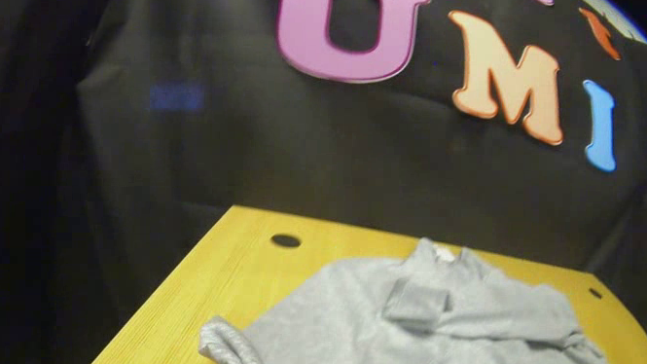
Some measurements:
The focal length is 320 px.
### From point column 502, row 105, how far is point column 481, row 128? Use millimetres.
87 millimetres

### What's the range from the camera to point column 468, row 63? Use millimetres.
565 millimetres

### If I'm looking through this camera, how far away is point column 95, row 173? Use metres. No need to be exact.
0.61 metres

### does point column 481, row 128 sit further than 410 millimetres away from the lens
yes

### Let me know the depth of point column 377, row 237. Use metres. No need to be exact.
0.64 metres

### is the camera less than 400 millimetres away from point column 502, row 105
no

